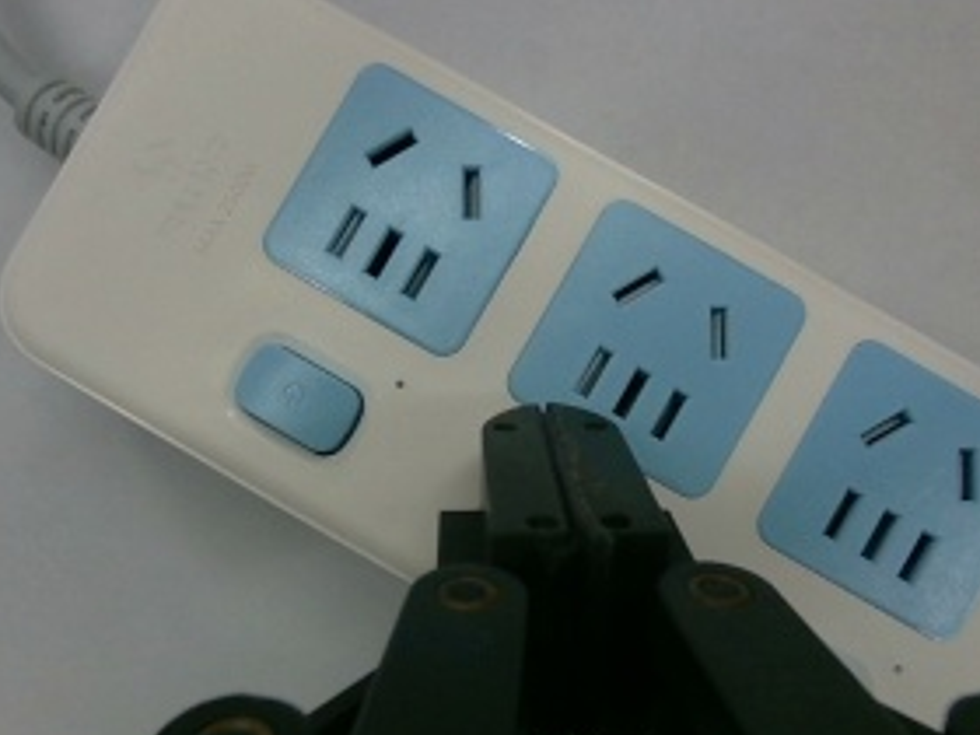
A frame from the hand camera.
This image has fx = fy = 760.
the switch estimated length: 1.9 centimeters
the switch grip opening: 1.2 centimeters
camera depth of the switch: 11.5 centimeters
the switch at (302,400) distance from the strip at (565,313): 4.3 centimeters
